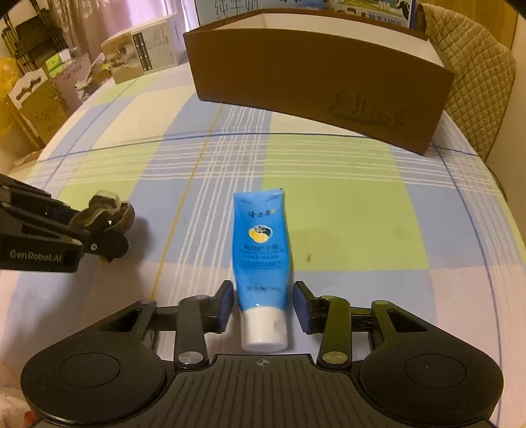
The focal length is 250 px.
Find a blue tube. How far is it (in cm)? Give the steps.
Location: (261, 263)
Endpoints: (233, 274), (291, 269)
Size in pixels = √((291 - 233)² + (274 - 269)²) = 58 px
Real size ≈ 3.6 cm
Distance = focal length · real size / size in pixels = 250 · 3.6 / 58 = 15.5 cm
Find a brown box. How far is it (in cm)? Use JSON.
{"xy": [315, 82], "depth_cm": 24.7}
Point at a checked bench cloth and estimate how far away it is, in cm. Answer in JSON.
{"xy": [345, 224], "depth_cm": 20.3}
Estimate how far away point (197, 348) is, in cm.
6.2
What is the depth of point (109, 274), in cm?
19.2
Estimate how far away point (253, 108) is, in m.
0.323
